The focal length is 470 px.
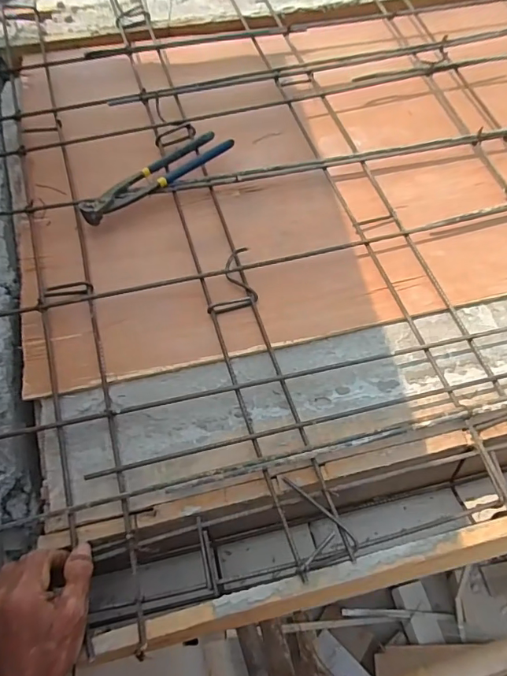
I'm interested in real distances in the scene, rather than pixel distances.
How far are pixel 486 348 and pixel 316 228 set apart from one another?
0.26 m

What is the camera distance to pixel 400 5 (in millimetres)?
883

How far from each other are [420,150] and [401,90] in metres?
0.17

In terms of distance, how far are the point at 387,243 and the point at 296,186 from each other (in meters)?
0.15

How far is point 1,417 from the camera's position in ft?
1.66

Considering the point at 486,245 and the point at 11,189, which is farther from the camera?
the point at 11,189

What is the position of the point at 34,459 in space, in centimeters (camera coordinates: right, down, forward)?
(-24.2, 13.6, 52.1)

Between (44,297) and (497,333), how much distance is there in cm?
52.9

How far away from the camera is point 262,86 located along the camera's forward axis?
0.77 meters

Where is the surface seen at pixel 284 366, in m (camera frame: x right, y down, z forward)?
(0.036, 0.034, 0.531)

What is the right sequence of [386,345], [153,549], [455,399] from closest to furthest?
1. [153,549]
2. [455,399]
3. [386,345]

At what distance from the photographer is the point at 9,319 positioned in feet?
1.91

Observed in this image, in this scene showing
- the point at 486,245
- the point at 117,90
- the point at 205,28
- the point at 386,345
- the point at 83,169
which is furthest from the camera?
the point at 205,28

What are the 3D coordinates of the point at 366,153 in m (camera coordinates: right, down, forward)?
(0.160, -0.257, 0.678)

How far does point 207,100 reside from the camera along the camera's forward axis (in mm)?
757

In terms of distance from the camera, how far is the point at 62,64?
0.82 meters

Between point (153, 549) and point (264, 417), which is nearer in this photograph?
point (153, 549)

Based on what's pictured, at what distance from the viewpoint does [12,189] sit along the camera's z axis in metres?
0.72

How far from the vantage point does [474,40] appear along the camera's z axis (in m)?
0.83

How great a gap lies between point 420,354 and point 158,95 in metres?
0.56

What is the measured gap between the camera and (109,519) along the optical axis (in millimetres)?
456

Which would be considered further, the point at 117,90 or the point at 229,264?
the point at 117,90

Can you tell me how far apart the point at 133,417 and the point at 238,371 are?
0.12 metres
